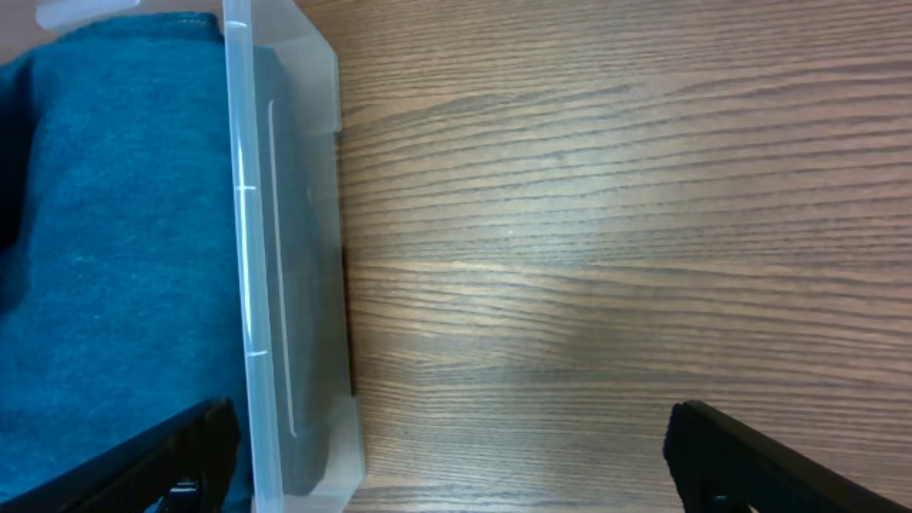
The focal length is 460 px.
If the gripper moves 0.26 m in the direction it points, is it still short of the blue denim cloth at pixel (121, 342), or not? Reply YES or NO.
NO.
I'm aiming for the blue denim cloth: left or right from here?
Left.
